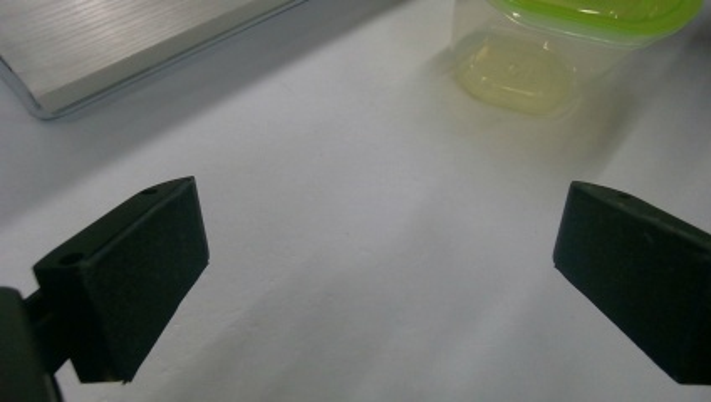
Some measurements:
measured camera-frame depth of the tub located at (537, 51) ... 8.7 inches
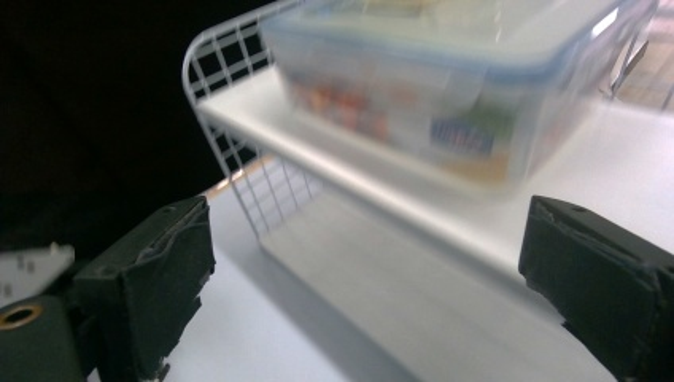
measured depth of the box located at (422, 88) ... 6.8 inches
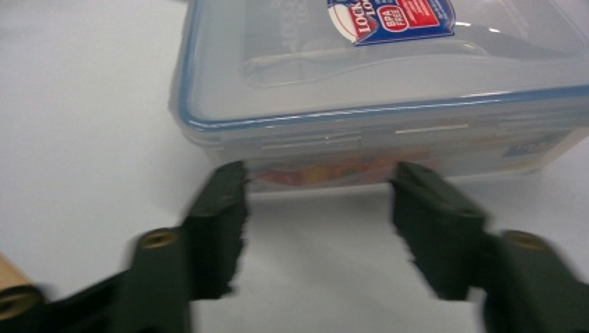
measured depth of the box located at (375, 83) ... 4.6 inches
